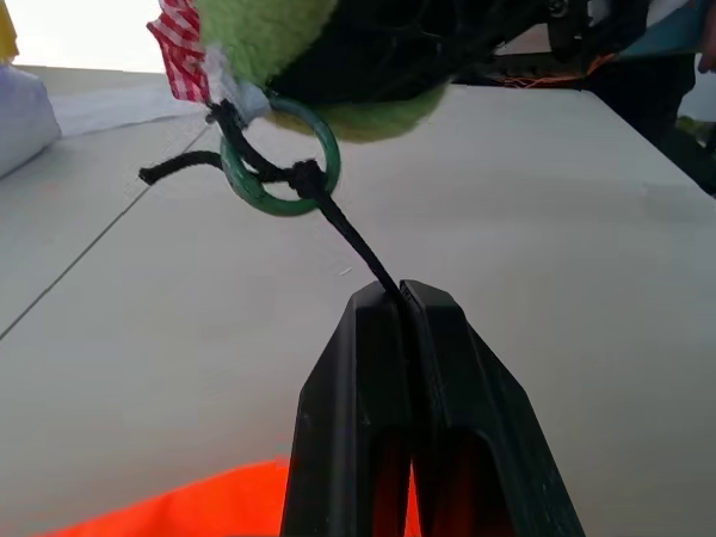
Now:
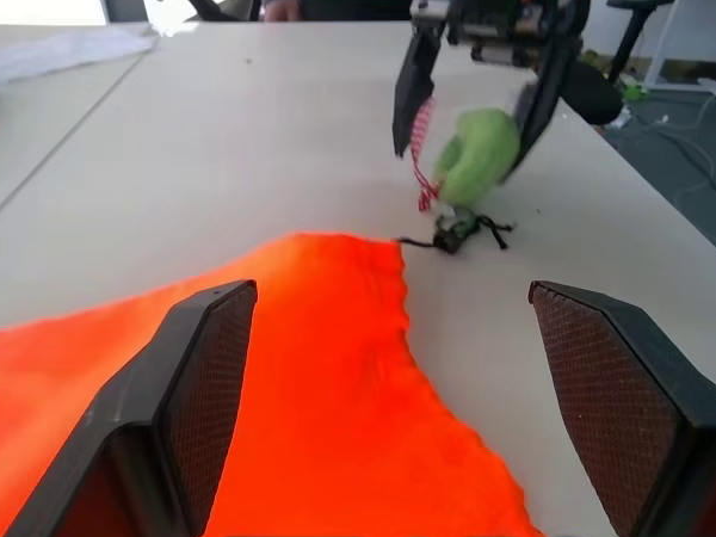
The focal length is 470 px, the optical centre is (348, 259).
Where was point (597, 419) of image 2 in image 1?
on the gripper
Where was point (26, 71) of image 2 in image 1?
[103, 122]
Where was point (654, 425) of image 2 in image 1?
on the gripper
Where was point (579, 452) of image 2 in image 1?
on the gripper
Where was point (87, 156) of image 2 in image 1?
[142, 235]
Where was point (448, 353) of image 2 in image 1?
out of view
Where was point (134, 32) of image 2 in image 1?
hidden
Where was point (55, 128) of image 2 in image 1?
[116, 193]
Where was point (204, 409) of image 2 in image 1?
on the gripper
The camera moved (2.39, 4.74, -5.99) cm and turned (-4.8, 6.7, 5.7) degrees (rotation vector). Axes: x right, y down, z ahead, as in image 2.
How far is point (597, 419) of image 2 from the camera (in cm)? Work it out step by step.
Match in image 1: it moves with the camera, so can't triangulate
Depth by eye ≈ 7.7 cm
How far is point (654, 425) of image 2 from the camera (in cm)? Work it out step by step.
Match in image 1: it moves with the camera, so can't triangulate
Depth by eye ≈ 6.3 cm
